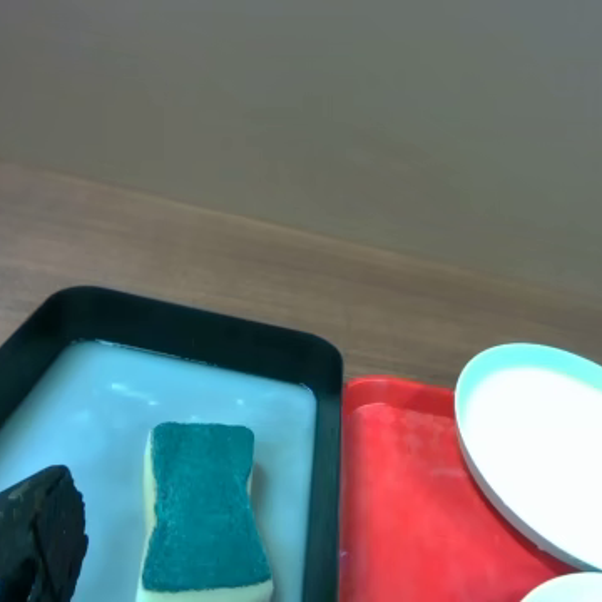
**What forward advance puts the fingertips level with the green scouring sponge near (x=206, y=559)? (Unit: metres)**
0.086

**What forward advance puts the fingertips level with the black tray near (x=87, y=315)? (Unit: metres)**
0.244

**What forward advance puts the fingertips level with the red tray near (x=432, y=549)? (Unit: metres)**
0.137

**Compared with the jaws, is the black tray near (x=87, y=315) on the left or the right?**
left

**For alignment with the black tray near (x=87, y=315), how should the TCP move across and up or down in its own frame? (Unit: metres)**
0.175 left, 0.091 down

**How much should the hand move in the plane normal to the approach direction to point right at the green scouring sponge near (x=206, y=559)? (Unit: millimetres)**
62 left, 126 down

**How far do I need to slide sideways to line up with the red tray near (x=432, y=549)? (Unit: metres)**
0.043 right

